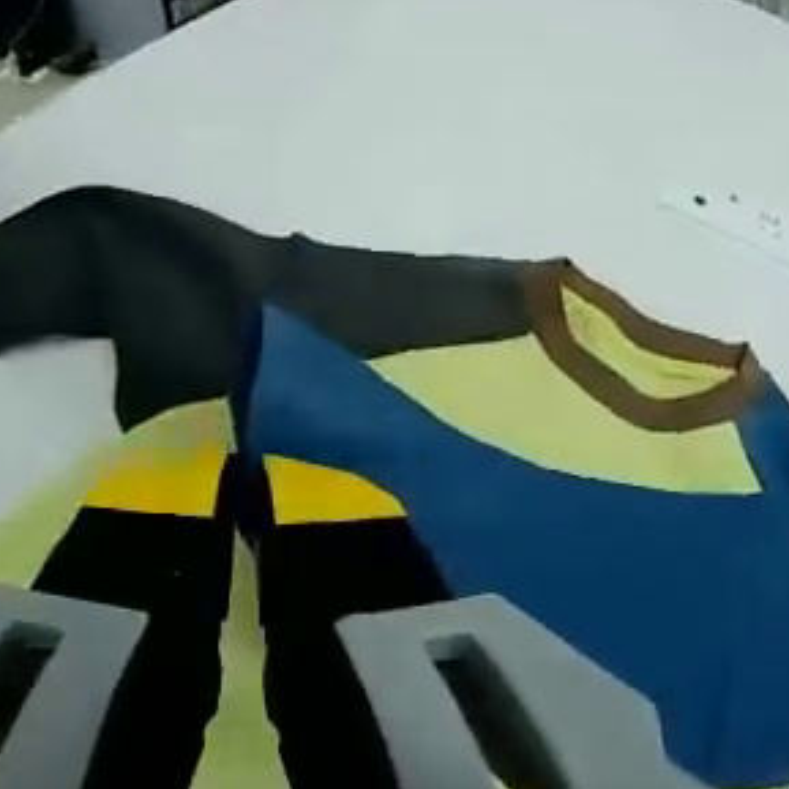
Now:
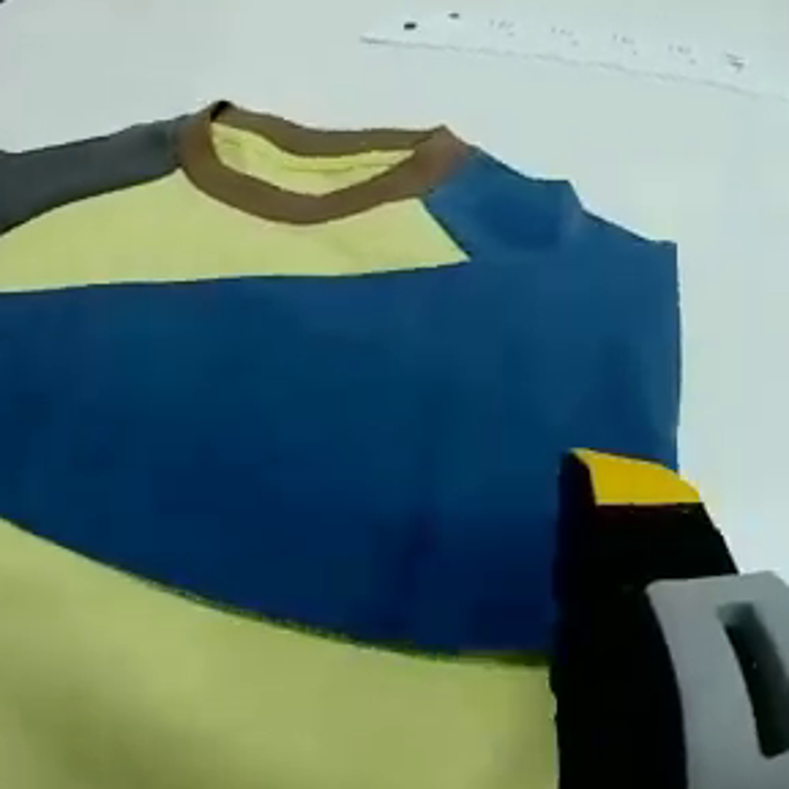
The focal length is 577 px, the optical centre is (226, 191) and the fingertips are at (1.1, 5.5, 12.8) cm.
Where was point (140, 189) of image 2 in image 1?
[499, 347]
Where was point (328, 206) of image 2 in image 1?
[665, 413]
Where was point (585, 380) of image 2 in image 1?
out of view
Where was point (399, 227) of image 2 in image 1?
[717, 449]
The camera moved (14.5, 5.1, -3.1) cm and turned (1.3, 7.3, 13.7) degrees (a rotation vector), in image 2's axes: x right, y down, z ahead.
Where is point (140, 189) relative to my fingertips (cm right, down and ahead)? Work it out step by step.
Same point in image 1: (499, 347)
Lens distortion: too large to triangulate
Depth by eye ~ 27.1 cm
Right of the camera = (x - centre x) * depth / focal length = (140 - 226) * 27.1 / 577 = -4.0 cm
Down from the camera = (y - centre y) * depth / focal length = (189 - 191) * 27.1 / 577 = -0.1 cm
From the fingertips = (right, down, depth) - fingertips = (-4.0, -0.1, 27.1) - (1.1, 5.5, 12.8) = (-5.1, -5.6, 14.3) cm
Between the fingers? no
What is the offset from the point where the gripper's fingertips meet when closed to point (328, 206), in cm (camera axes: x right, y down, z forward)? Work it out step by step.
Same point in image 1: (665, 413)
Lens distortion: too large to triangulate
Depth by eye ~ 23.5 cm
Right of the camera = (x - centre x) * depth / focal length = (328 - 226) * 23.5 / 577 = 4.2 cm
Down from the camera = (y - centre y) * depth / focal length = (206 - 191) * 23.5 / 577 = 0.6 cm
From the fingertips = (right, down, depth) - fingertips = (4.2, 0.6, 23.5) - (1.1, 5.5, 12.8) = (3.1, -4.9, 10.7) cm
Between the fingers? no
